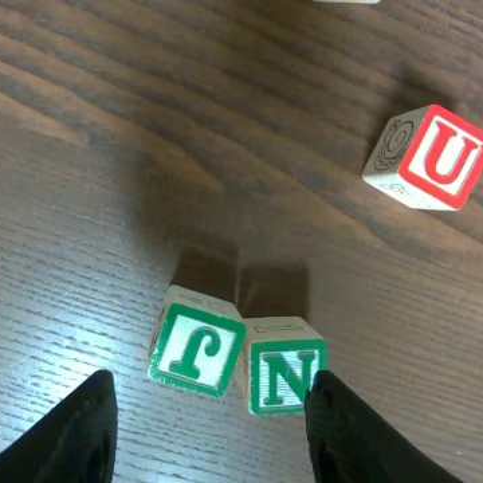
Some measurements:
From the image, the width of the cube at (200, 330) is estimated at three centimetres.
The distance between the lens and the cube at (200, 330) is sixteen centimetres.
